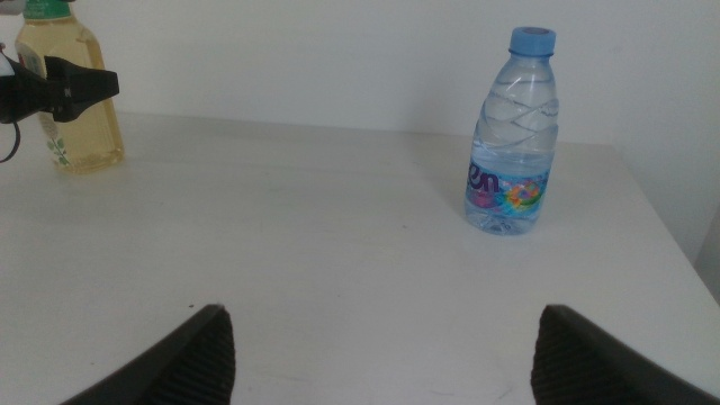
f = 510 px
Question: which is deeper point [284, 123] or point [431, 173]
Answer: point [284, 123]

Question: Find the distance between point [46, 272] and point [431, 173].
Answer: 35.7 centimeters

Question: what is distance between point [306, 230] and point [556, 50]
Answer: 34.3 centimeters

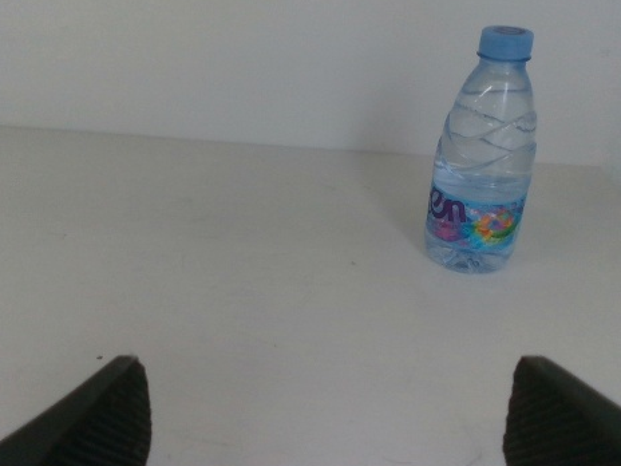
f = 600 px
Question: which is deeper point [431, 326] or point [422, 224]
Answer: point [422, 224]

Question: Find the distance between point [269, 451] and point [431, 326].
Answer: 14.1 centimeters

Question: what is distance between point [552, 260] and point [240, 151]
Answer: 32.1 centimeters

